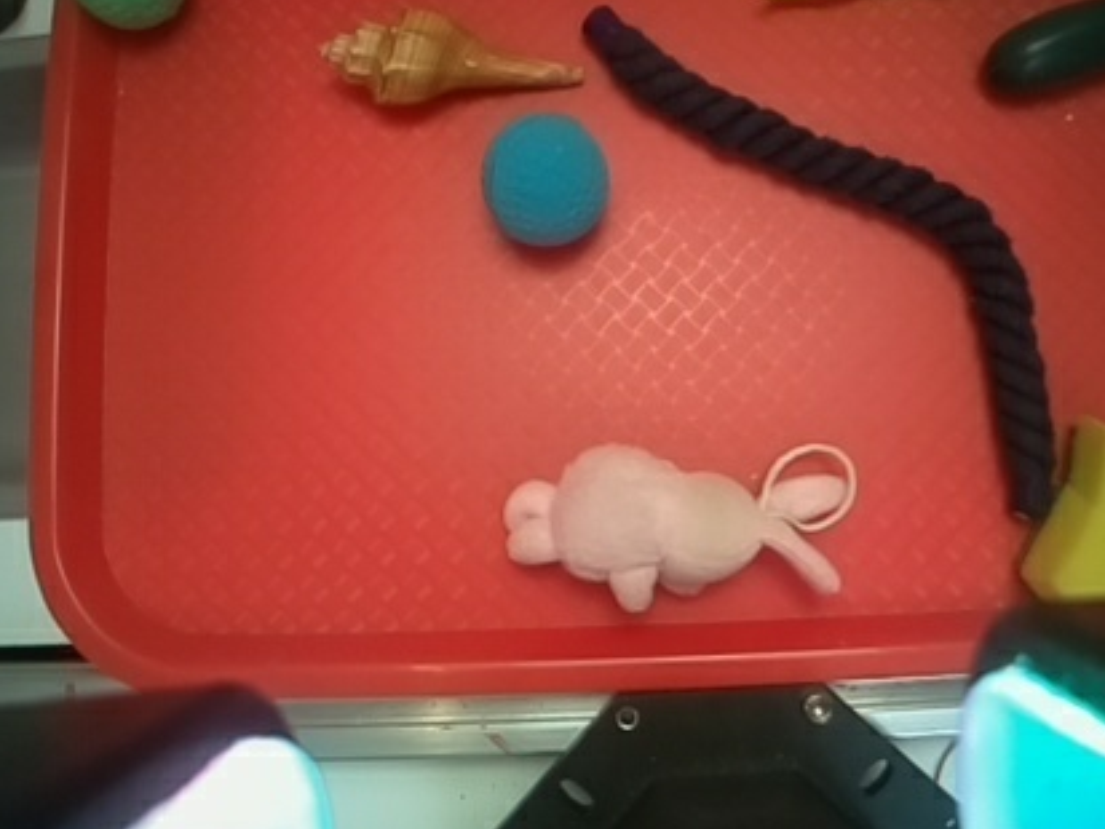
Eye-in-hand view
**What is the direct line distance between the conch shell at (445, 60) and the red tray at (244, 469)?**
150 millimeters

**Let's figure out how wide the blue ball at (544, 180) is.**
40 millimeters

